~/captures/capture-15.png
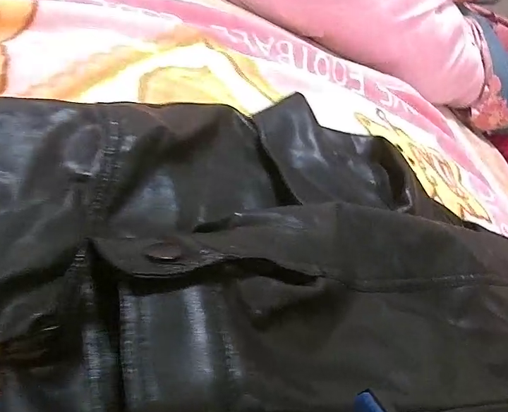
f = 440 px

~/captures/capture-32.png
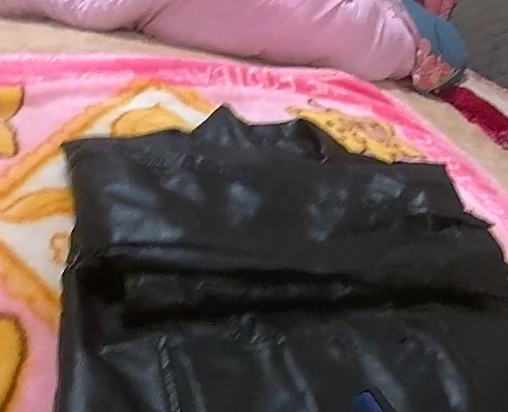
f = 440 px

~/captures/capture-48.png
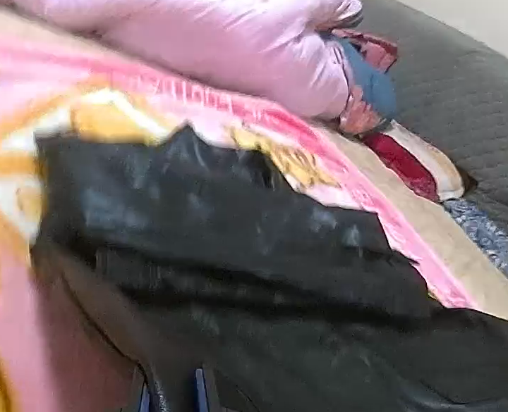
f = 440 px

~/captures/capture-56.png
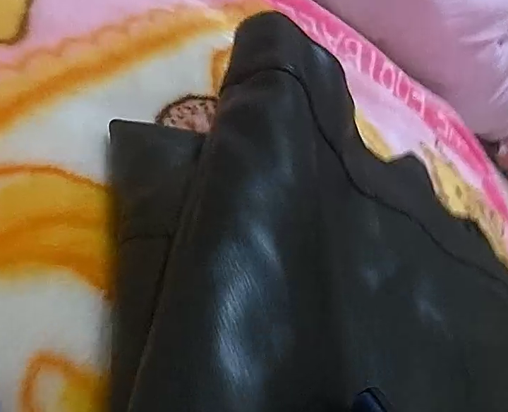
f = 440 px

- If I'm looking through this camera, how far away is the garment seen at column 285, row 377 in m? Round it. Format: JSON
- {"value_m": 0.09}
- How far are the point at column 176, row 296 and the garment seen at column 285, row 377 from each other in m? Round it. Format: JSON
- {"value_m": 0.03}
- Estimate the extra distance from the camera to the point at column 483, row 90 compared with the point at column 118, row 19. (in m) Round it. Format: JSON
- {"value_m": 0.54}
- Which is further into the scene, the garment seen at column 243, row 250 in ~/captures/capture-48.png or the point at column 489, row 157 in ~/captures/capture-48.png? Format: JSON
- {"value": "point at column 489, row 157 in ~/captures/capture-48.png"}
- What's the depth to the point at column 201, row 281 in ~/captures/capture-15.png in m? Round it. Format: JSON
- {"value_m": 0.18}
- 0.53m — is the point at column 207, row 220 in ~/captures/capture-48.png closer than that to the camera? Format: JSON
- {"value": true}
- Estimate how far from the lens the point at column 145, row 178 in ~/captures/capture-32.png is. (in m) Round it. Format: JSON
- {"value_m": 0.33}
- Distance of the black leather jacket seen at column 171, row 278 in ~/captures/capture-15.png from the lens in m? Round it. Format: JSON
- {"value_m": 0.17}
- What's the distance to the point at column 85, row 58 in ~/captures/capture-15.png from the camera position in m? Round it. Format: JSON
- {"value_m": 0.36}
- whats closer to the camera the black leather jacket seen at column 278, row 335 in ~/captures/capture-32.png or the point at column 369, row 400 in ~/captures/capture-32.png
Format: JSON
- {"value": "point at column 369, row 400 in ~/captures/capture-32.png"}
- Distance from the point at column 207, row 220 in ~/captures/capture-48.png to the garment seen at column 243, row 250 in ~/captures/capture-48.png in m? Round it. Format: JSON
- {"value_m": 0.04}
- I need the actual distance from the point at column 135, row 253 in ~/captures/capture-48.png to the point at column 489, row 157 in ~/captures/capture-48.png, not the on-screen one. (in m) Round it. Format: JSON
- {"value_m": 1.46}
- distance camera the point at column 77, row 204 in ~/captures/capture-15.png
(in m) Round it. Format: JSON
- {"value_m": 0.20}
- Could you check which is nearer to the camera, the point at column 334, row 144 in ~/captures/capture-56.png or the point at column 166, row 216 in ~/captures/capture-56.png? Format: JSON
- {"value": "point at column 166, row 216 in ~/captures/capture-56.png"}
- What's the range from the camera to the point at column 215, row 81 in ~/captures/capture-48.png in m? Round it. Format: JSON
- {"value_m": 1.05}
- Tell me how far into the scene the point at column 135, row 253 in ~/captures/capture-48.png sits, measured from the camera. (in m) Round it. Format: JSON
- {"value_m": 0.29}
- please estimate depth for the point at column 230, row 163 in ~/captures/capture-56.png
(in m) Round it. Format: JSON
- {"value_m": 0.11}
